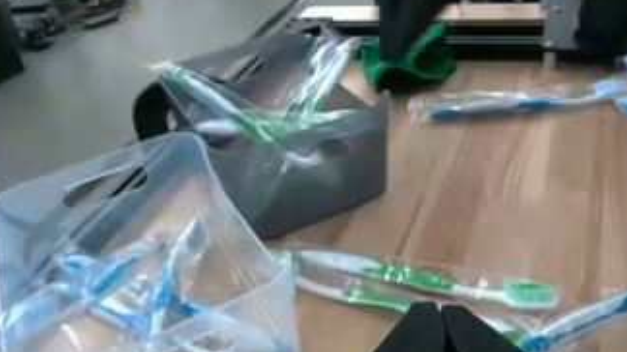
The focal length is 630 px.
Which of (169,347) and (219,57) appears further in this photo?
(219,57)

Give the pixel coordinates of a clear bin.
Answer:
(148, 298)

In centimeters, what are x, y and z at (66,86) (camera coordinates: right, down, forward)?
(-120.1, -43.2, 328.1)

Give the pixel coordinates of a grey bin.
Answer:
(281, 124)

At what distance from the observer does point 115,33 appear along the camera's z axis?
3.884 meters

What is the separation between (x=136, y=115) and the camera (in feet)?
2.112

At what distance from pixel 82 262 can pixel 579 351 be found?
32.3 cm

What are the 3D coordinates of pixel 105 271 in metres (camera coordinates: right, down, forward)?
(-0.137, 0.065, 0.430)

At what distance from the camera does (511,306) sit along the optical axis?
0.365 metres

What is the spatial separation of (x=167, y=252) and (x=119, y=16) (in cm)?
399.1

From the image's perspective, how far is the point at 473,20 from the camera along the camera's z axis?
0.729 meters

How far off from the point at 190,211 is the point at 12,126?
278.2cm

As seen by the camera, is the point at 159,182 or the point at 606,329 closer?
the point at 606,329

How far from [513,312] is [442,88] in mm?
326

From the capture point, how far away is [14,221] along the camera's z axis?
42.0 centimetres

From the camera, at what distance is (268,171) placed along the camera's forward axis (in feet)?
1.477

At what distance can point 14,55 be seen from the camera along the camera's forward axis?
352.4 cm

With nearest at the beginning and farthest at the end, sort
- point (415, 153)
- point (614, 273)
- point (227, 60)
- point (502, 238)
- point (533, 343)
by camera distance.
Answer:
1. point (533, 343)
2. point (614, 273)
3. point (502, 238)
4. point (415, 153)
5. point (227, 60)

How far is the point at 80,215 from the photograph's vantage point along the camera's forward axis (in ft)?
1.474
